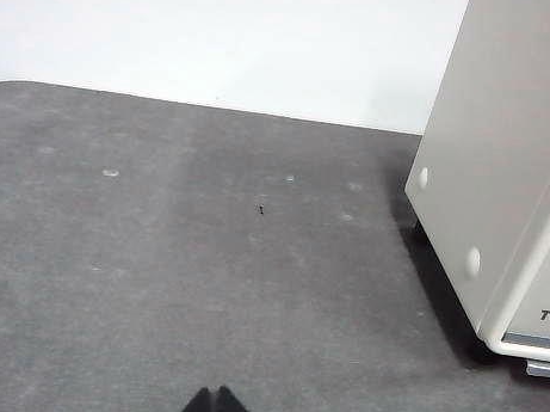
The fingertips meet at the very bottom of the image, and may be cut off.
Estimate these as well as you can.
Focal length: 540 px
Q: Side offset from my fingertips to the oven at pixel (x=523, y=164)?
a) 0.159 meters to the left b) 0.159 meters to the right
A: b) 0.159 meters to the right
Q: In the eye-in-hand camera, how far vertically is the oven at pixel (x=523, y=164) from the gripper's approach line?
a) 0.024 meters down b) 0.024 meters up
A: b) 0.024 meters up
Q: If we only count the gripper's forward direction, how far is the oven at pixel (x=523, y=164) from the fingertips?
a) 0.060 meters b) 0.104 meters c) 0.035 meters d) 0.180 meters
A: d) 0.180 meters
